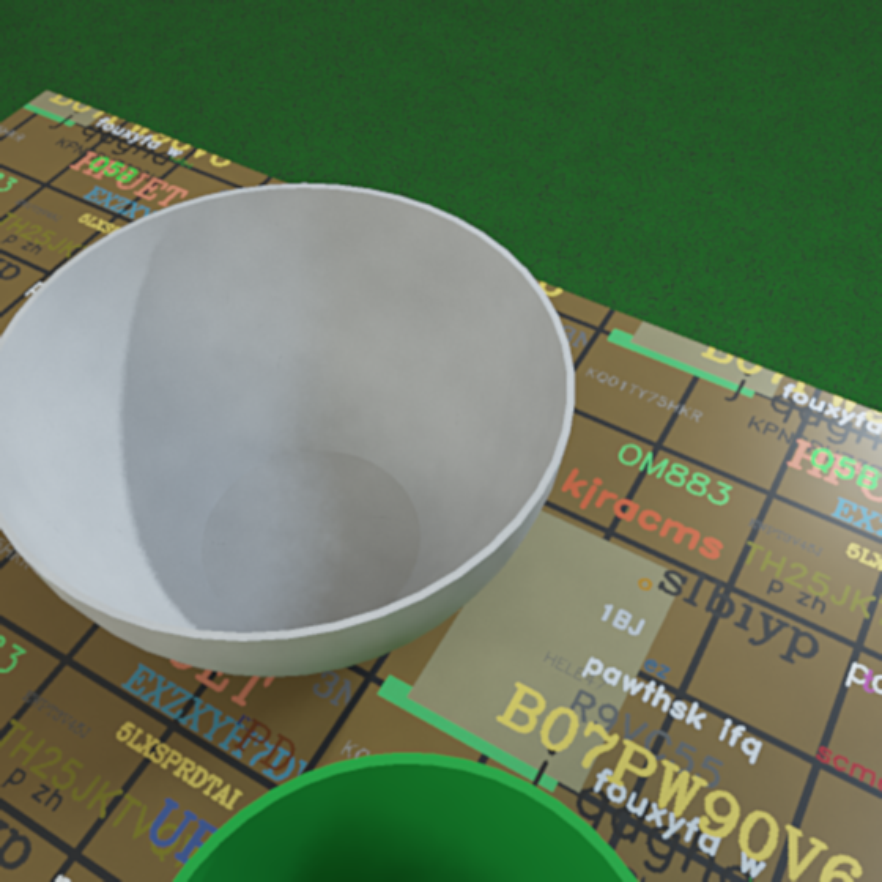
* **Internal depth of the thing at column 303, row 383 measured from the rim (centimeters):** 9
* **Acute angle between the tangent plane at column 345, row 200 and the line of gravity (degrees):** 4
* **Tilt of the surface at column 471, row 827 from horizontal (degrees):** 86
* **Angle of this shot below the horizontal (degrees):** 52
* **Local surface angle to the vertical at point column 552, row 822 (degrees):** 3
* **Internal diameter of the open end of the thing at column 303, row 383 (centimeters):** 17
